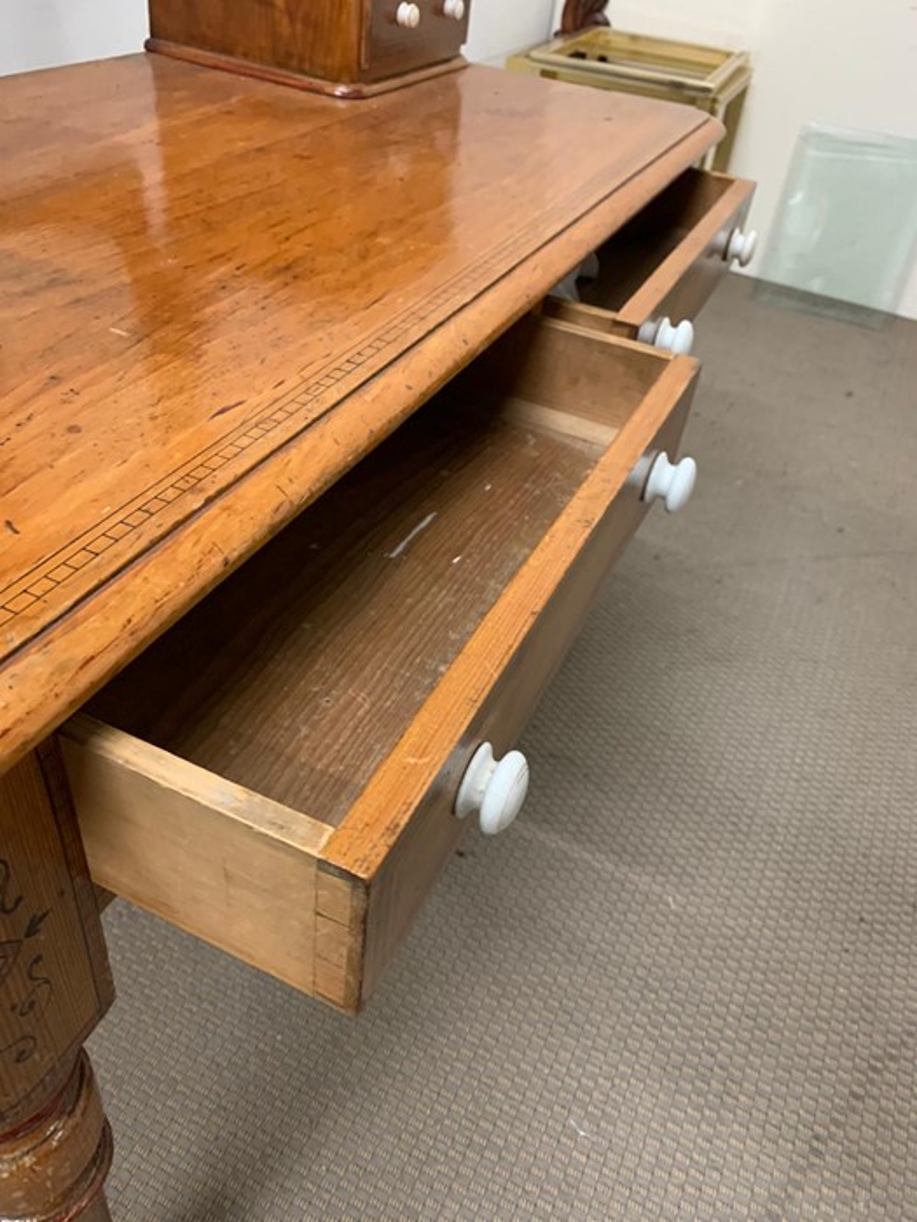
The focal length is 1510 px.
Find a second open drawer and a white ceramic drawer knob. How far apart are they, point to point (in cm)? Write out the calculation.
Second open drawer: pixel (371, 664), depth ~ 95.3 cm
White ceramic drawer knob: pixel (493, 789), depth ~ 78.3 cm
Difference across the image ~ 9.4 cm
Depth difference = 95.3 - 78.3 = 17.0 cm
Total distance = sqrt(difference across the image**2 + depth difference**2) = sqrt(9.4**2 + 17.0**2) = 19.4 cm
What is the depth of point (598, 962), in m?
1.322
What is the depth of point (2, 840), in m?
0.697
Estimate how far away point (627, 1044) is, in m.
1.253
